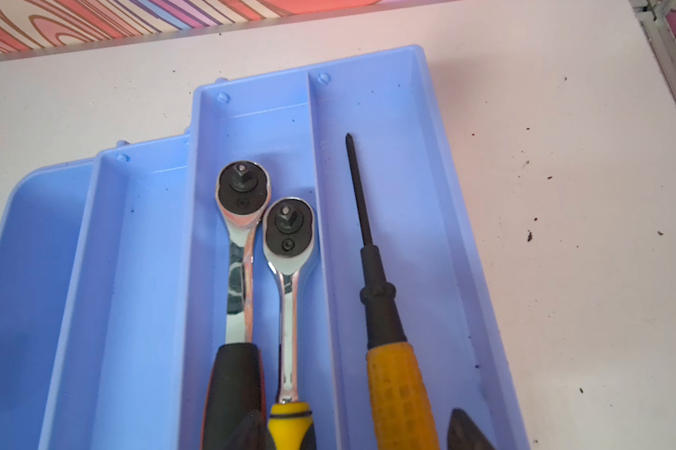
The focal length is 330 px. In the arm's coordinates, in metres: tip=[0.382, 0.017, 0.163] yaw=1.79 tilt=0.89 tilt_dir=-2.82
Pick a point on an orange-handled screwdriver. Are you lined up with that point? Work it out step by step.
Orange-handled screwdriver: at (401, 432)
Going straight down, the gripper lands at: (359, 419)
Offset right in the image: about 0.017 m
Offset up in the image: about -0.003 m
Image right, in the arm's axes = (cos(yaw), sin(yaw)) = (cos(1.79), sin(1.79)) = (-0.217, 0.976)
Image up, in the arm's axes = (-sin(yaw), cos(yaw)) = (-0.976, -0.217)
Move = offset right * image right + offset up * image up = 0.017 * (-0.217, 0.976) + (-0.003) * (-0.976, -0.217) = (-0.001, 0.017) m
Target = tip + move = (0.382, 0.017) + (-0.001, 0.017) = (0.381, 0.034) m
Length of the move = sqrt((-0.001)^2 + 0.017^2) = 0.017 m
Lined up (within 0.02 m)? 0.017 < 0.02, so yes
